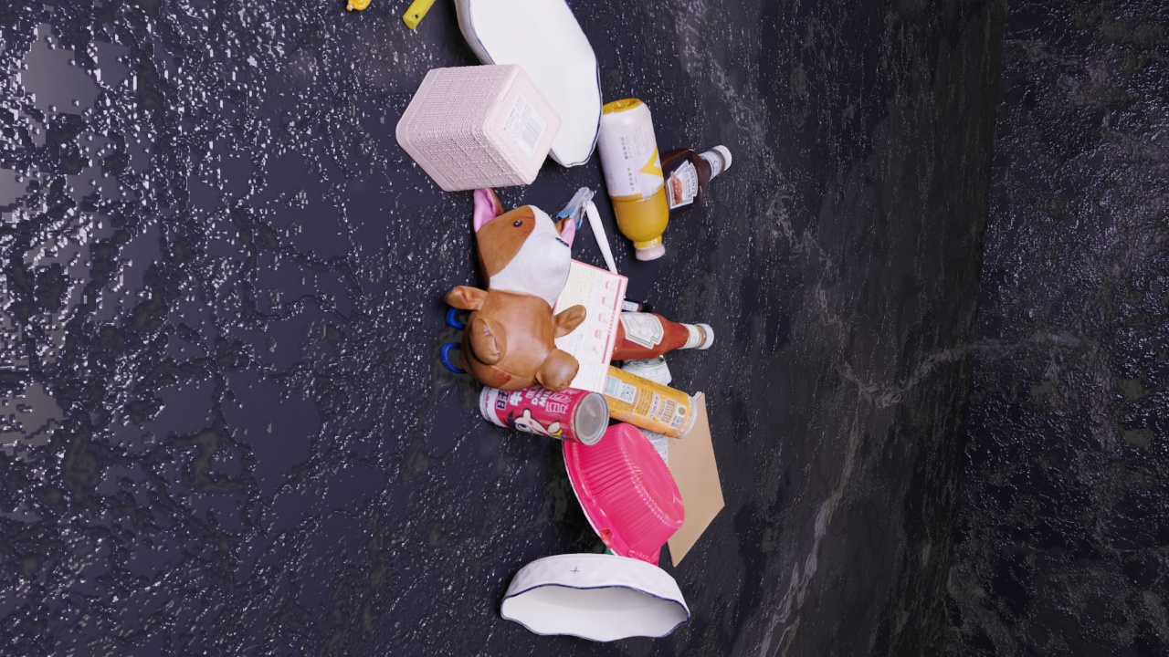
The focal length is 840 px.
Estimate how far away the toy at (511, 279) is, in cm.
81.7
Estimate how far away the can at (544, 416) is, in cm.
85.2
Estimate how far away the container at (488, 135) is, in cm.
76.4
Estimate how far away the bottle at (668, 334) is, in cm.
104.9
